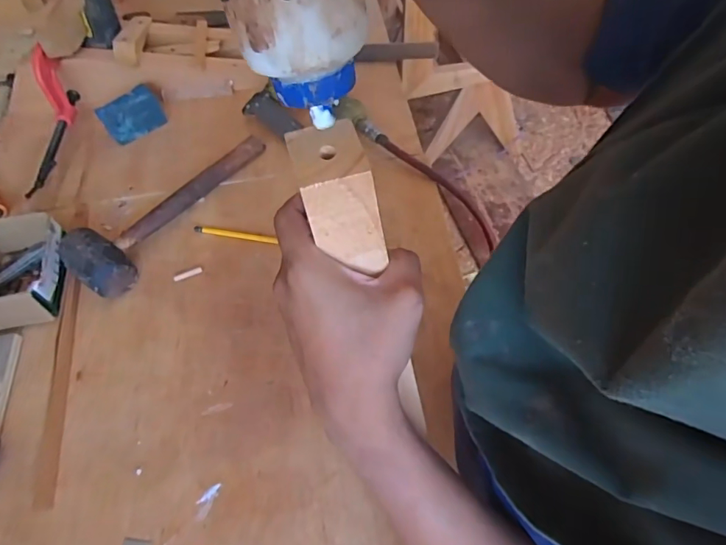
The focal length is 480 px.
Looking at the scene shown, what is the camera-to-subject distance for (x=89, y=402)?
0.562m

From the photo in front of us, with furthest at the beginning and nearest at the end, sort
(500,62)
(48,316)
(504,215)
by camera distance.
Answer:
1. (504,215)
2. (48,316)
3. (500,62)

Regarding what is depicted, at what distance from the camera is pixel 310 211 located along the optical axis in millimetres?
268

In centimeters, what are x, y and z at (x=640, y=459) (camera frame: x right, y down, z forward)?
(10.9, 7.3, 18.7)

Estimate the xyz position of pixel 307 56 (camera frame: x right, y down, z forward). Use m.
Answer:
(-0.024, -0.092, 0.202)

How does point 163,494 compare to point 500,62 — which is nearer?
point 500,62

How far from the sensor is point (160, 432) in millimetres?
545

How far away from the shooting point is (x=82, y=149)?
790 mm

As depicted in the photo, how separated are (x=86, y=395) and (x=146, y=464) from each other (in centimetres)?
11.9

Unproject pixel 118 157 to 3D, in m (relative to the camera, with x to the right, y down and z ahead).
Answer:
(-0.399, -0.188, 0.775)

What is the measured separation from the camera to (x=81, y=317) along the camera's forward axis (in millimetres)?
612

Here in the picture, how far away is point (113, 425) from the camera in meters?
0.549

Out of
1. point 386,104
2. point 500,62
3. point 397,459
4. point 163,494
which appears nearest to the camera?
point 397,459

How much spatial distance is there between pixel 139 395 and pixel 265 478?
0.187m

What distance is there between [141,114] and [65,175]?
0.508 ft

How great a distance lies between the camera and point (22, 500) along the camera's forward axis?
504 millimetres

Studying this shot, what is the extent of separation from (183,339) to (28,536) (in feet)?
0.809

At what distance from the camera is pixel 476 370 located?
0.273 m

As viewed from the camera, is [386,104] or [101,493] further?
[386,104]

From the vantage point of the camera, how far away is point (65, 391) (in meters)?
0.571

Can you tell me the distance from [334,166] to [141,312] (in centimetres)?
45.9

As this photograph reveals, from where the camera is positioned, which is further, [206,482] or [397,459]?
[206,482]

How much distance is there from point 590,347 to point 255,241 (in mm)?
549
